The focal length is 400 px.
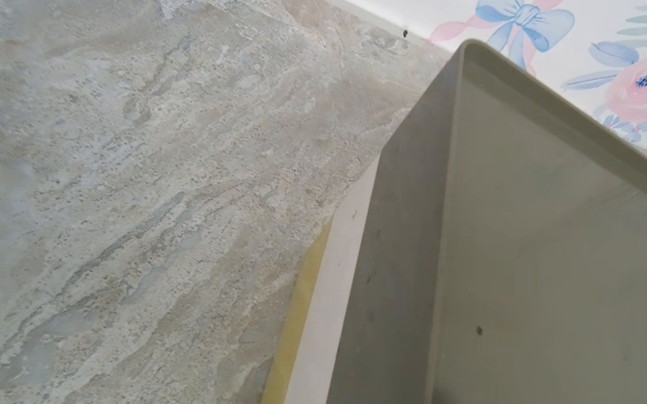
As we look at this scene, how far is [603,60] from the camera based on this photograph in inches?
20.50

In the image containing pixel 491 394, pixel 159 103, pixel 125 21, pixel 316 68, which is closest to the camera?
pixel 491 394

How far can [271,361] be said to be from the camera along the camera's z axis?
279 millimetres

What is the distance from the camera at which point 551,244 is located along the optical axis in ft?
0.44

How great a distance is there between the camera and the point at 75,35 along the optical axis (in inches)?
13.57

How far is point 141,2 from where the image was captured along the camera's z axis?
377mm

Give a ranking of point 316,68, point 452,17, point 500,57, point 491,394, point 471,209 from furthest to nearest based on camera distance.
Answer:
point 452,17
point 316,68
point 500,57
point 471,209
point 491,394

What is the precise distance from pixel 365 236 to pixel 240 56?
28.4 centimetres

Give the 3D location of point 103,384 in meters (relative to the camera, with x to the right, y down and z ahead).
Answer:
(-0.119, 0.097, 0.252)

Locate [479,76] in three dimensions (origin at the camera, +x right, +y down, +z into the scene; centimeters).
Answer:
(6.4, -4.8, 15.5)

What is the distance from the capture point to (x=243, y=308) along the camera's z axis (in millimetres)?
292

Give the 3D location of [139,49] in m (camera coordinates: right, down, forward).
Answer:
(-0.137, -0.111, 0.357)

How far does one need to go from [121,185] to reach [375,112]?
231 mm

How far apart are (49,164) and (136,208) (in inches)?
2.12

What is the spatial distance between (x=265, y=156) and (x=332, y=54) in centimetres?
14.6

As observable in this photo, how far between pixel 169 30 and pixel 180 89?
5.7cm

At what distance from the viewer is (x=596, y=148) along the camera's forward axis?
16.6cm

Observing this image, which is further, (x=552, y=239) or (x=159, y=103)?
(x=159, y=103)

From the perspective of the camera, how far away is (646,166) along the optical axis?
0.17 m

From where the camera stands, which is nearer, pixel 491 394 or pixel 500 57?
pixel 491 394

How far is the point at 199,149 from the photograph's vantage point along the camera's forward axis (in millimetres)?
335

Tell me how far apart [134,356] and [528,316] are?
23.3 cm

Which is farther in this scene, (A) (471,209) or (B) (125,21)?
(B) (125,21)
